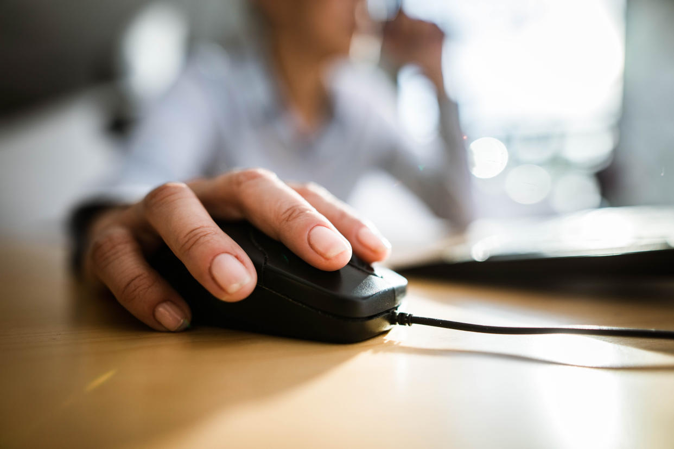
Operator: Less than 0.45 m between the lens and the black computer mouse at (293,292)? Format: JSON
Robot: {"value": true}
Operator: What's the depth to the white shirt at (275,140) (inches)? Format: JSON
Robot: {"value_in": 25.6}
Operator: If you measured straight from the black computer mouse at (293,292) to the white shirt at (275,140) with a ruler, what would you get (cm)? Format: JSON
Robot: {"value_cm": 49.0}
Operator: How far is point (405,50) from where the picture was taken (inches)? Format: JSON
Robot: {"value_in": 29.6}
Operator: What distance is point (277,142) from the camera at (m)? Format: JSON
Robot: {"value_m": 0.651}
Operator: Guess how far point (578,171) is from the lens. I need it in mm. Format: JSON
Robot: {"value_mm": 785}
